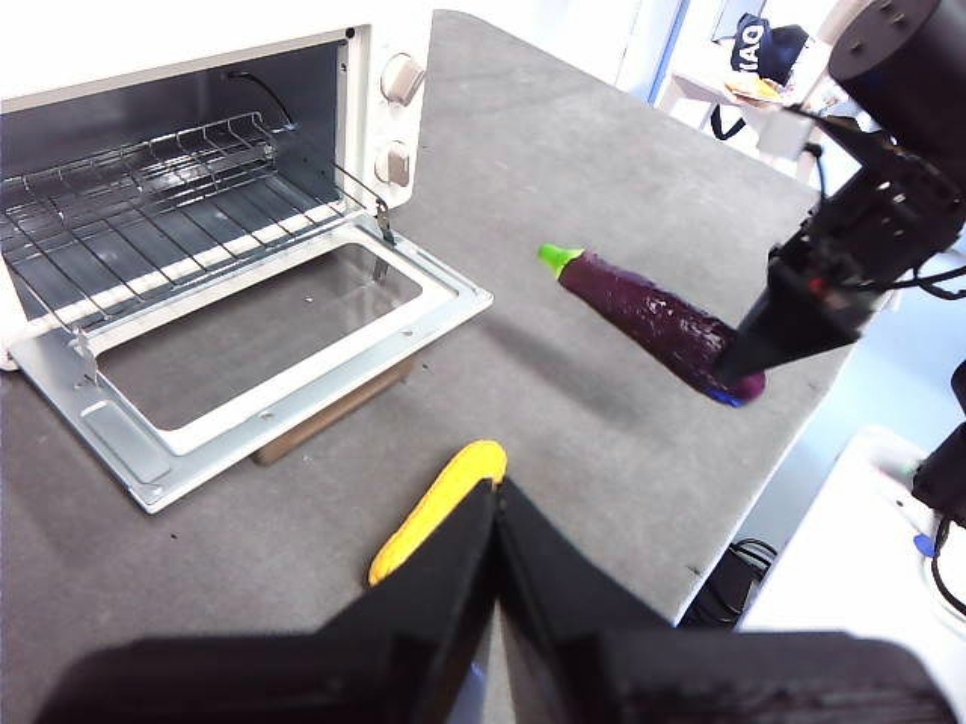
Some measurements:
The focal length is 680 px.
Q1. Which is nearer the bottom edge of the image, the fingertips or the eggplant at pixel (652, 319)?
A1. The fingertips.

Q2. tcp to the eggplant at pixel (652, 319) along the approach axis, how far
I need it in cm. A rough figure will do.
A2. Around 31 cm.

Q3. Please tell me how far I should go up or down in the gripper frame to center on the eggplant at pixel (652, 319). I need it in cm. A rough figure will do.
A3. Down: 6 cm.

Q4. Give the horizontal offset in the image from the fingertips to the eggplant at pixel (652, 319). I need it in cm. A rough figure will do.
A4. Right: 10 cm.

